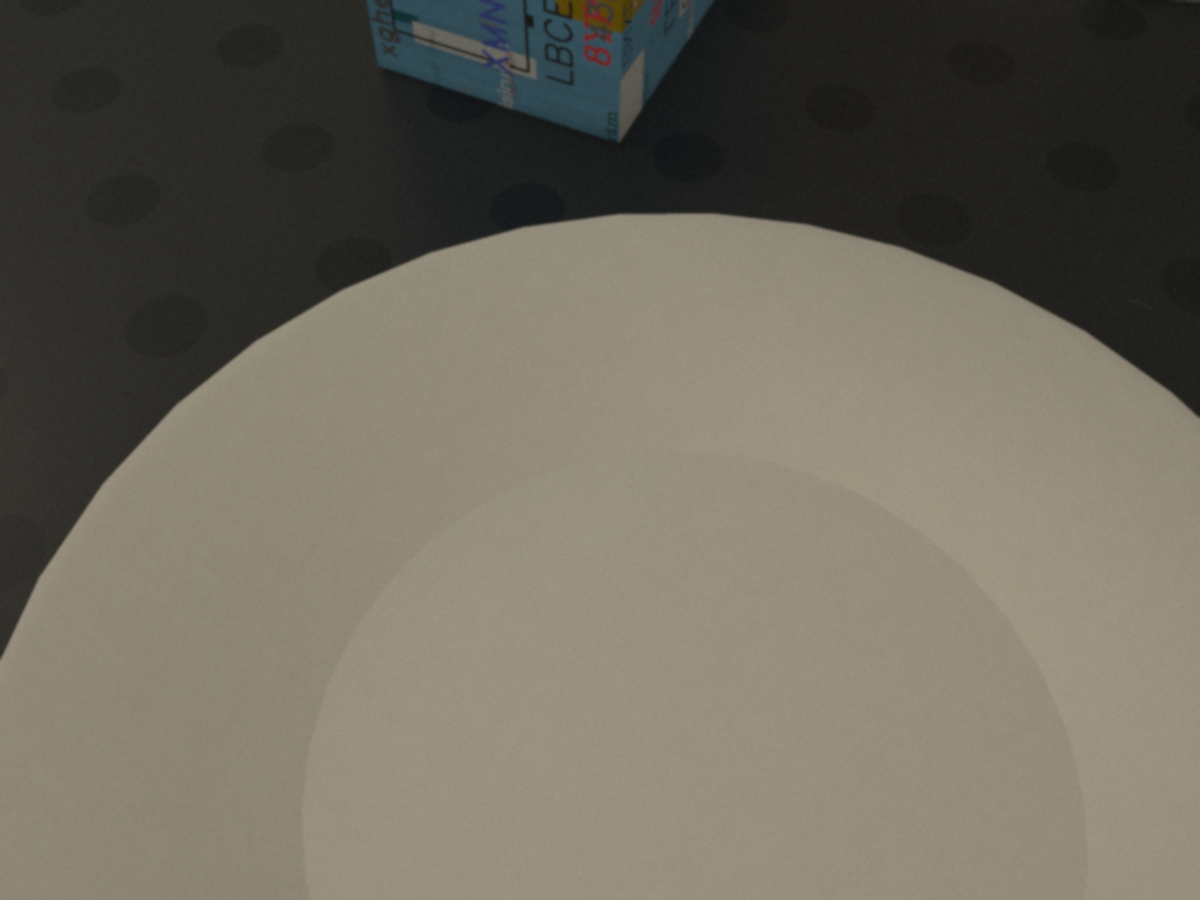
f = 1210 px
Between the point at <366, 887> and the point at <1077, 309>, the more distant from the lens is the point at <1077, 309>.
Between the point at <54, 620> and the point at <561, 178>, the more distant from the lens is the point at <561, 178>.
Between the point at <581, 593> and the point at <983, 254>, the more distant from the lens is the point at <983, 254>.
